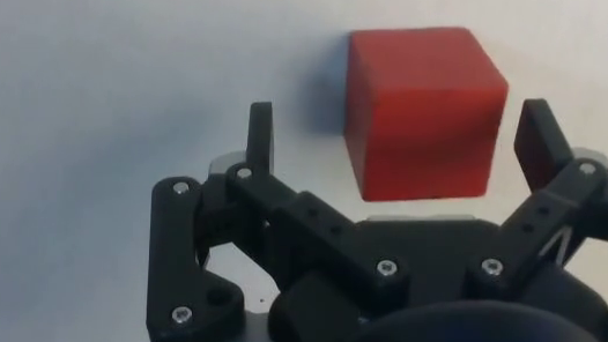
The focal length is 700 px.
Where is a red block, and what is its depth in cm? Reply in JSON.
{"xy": [423, 112], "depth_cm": 24.5}
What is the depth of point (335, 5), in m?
0.27
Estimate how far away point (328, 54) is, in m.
0.28
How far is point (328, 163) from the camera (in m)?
0.32
